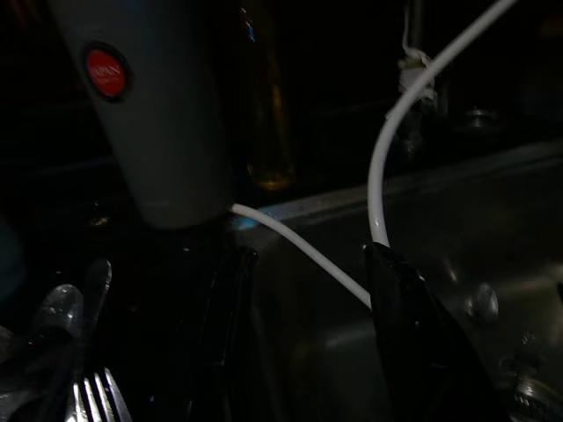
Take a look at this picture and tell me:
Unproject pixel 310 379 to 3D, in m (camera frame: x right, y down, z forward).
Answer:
(0.030, 0.201, 0.417)

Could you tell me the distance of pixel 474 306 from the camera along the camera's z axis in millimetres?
481

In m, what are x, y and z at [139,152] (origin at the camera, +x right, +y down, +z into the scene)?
(-0.127, -0.049, 0.311)

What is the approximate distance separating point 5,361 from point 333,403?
12.62 inches

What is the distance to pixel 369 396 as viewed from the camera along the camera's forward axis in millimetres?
410

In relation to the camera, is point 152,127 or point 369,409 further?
point 369,409

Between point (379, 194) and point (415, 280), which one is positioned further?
point (379, 194)

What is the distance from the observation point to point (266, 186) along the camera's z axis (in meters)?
0.42

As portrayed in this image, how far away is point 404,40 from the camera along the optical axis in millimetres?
409

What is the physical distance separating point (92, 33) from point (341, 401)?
43.2 centimetres

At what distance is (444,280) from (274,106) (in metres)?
0.33

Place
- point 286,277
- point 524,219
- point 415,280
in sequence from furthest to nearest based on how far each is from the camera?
point 524,219 > point 286,277 > point 415,280

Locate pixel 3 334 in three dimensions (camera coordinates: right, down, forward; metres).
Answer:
(-0.192, 0.086, 0.241)

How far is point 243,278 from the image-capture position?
0.09 metres

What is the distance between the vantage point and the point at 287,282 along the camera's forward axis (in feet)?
1.28

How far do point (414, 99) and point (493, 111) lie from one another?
0.25 m

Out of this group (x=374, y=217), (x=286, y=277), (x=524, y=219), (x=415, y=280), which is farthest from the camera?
(x=524, y=219)

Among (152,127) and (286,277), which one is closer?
(152,127)

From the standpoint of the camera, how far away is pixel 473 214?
450 mm

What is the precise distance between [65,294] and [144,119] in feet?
0.49

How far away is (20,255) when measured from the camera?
0.32 metres

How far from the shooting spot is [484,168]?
1.431ft

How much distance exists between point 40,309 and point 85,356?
0.243 ft
